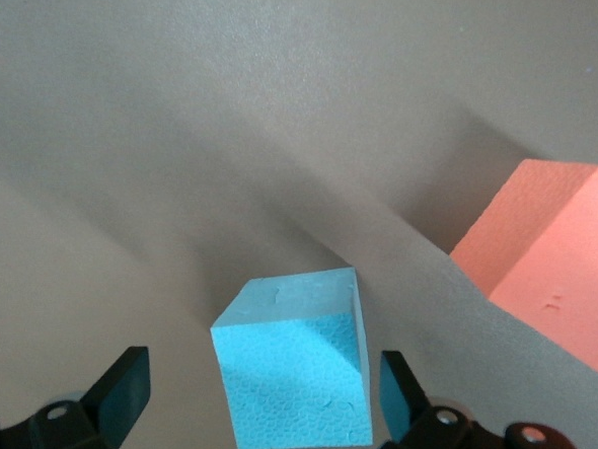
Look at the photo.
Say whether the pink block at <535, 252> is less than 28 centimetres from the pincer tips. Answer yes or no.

Yes

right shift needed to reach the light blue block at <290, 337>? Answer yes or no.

Yes

